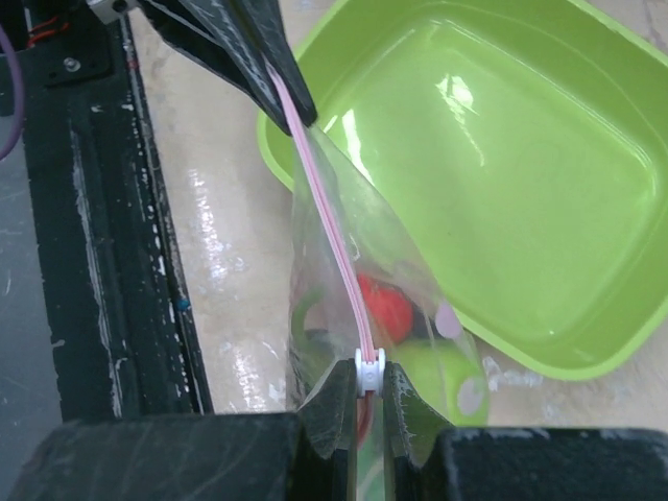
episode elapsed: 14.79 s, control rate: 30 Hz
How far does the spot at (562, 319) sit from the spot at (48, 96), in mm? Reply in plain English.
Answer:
546 mm or so.
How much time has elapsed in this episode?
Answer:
14.79 s
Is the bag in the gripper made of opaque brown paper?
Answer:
No, it's see-through plastic.
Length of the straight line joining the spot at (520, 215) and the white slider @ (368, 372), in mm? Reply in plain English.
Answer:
About 337 mm, straight-line.
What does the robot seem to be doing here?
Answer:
It seems to be opening or closing a zip bag by its slider.
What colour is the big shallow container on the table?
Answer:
The container is lime green.
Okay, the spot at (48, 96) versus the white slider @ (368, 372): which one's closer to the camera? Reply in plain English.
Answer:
Pretty sure it's the white slider @ (368, 372).
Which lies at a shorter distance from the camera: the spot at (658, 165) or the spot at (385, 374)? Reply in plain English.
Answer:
The spot at (385, 374) is nearer.
